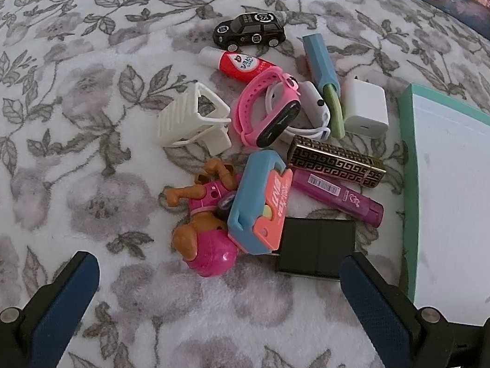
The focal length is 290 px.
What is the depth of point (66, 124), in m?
0.243
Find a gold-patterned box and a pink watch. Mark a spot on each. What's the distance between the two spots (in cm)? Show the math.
Gold-patterned box: at (307, 153), depth ≈ 20.2 cm
Pink watch: at (287, 107), depth ≈ 19.7 cm
Offset in the image plane ≈ 3.7 cm
Depth offset = 20.2 − 19.7 = 0.5 cm
Distance = √(offset in the image plane² + depth offset²) = √(3.7² + 0.5²) = 3.7 cm
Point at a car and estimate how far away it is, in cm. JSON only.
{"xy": [254, 27], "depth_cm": 25.3}
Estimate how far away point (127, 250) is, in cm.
20.1
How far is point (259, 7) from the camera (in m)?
0.297
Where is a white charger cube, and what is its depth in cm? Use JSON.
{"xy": [364, 101], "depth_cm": 21.6}
